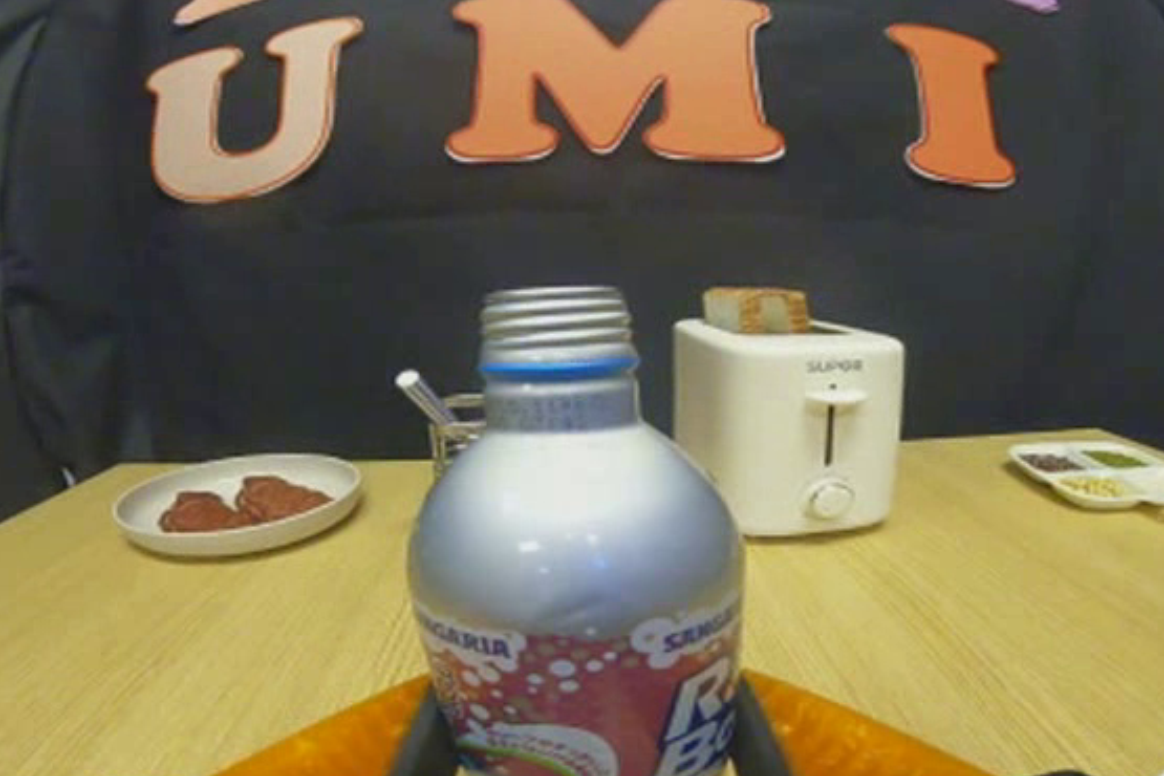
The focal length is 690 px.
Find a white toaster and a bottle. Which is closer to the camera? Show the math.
White toaster: pixel (781, 393), depth: about 39.2 cm
Bottle: pixel (577, 540), depth: about 10.2 cm
Compare the depths: 10.2 < 39.2
Closer to the camera: bottle
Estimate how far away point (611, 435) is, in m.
0.11
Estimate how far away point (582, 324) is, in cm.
11.0
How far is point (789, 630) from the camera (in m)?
0.32
